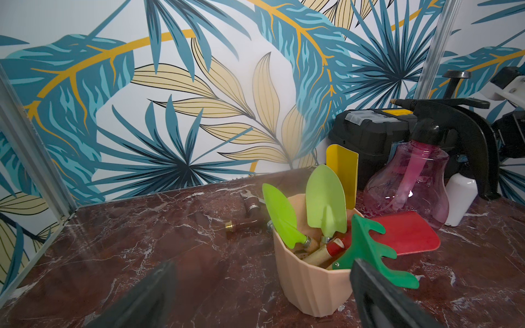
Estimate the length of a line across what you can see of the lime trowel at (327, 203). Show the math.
Physical size ~ 6.6 cm
Opposite edges: (306, 205), (345, 202)
Size in pixels = sqrt((345 - 306)**2 + (205 - 202)**2) = 39 px
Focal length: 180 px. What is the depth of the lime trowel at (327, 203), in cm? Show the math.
Distance from the camera = focal length * physical size / size in pixels = 180 * 6.6 / 39 = 30.5 cm
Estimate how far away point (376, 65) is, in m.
0.63
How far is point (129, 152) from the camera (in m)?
0.49
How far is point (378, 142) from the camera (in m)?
0.47
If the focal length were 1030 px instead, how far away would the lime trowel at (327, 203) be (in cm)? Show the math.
Distance from the camera = focal length * physical size / size in pixels = 1030 * 6.6 / 39 = 174.3 cm
